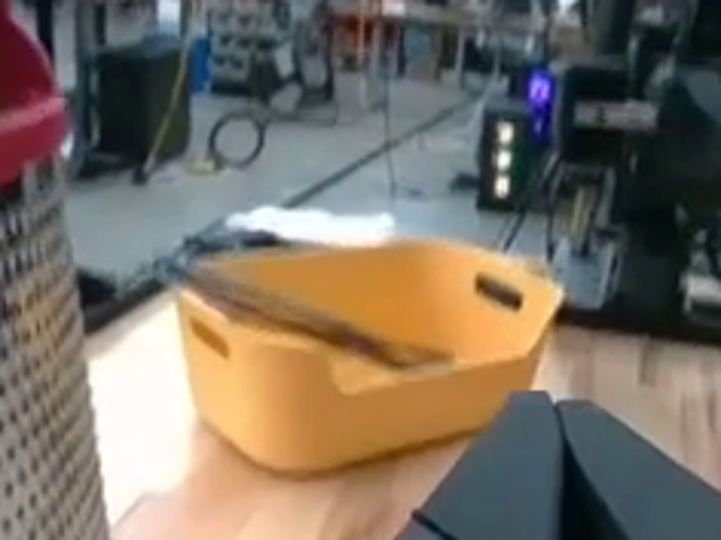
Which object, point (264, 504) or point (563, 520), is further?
point (264, 504)

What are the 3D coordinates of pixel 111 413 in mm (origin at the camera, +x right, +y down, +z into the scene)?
(-139, 81, 577)

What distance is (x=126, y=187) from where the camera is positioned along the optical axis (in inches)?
118.81

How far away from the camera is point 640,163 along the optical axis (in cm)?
70.9

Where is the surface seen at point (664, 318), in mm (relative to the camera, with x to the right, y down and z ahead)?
(226, 36, 714)

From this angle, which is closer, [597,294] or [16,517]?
[16,517]

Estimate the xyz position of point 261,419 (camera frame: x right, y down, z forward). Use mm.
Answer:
(-49, 76, 510)

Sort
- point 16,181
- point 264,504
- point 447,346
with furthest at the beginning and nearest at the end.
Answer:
point 447,346 → point 264,504 → point 16,181

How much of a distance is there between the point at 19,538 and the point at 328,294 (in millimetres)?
344

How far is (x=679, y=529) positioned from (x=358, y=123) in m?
3.896

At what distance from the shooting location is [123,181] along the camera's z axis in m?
3.090

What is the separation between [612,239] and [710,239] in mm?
77

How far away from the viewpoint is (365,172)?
10.849 feet

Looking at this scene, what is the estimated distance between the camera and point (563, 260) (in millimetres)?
778

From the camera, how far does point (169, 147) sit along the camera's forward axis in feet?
11.594

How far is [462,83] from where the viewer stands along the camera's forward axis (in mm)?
4369

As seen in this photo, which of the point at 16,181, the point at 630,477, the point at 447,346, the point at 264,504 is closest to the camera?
the point at 630,477

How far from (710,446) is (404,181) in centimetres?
266.8

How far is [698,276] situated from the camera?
0.763 m

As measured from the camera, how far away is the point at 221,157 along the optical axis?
340.6 centimetres

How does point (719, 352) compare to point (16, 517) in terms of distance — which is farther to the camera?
point (719, 352)

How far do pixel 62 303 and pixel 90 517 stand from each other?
0.077m

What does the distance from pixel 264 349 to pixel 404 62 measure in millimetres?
4186
